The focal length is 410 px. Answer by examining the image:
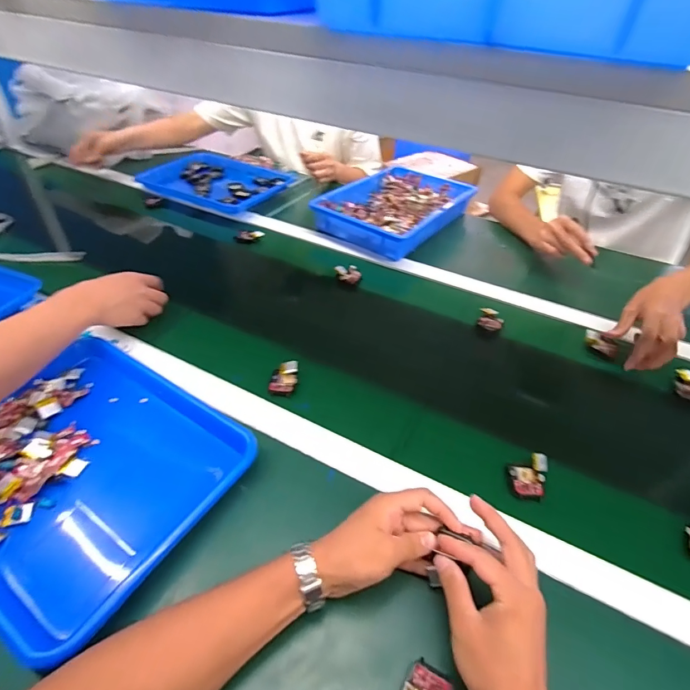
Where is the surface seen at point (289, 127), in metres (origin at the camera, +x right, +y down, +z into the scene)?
(-0.153, -0.611, 1.117)

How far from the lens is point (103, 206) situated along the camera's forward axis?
1235 mm

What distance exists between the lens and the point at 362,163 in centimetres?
112.3

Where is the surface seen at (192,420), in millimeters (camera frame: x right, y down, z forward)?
(-189, 92, 526)

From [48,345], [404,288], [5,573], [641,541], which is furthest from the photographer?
[404,288]

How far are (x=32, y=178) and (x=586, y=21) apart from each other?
4.794 ft

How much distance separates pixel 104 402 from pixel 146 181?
65.4 cm

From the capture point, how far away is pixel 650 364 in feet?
1.89

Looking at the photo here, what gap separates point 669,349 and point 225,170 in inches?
39.67

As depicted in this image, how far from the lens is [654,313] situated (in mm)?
576

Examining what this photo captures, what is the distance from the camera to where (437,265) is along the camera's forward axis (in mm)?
832

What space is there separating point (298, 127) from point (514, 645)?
115.9cm

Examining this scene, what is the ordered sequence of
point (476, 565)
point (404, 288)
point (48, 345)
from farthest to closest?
1. point (404, 288)
2. point (48, 345)
3. point (476, 565)

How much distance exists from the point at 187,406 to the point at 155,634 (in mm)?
270

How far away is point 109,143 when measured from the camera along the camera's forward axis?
931 millimetres

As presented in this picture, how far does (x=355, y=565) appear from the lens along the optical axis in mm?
356

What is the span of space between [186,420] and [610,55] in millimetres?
524

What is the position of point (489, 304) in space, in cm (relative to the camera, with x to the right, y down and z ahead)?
(28.5, -8.2, 78.8)

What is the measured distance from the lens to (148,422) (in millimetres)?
519

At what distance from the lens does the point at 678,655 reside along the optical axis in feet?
1.19

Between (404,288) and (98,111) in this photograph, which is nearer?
(404,288)

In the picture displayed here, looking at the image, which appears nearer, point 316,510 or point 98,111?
point 316,510

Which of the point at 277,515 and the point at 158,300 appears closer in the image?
the point at 277,515
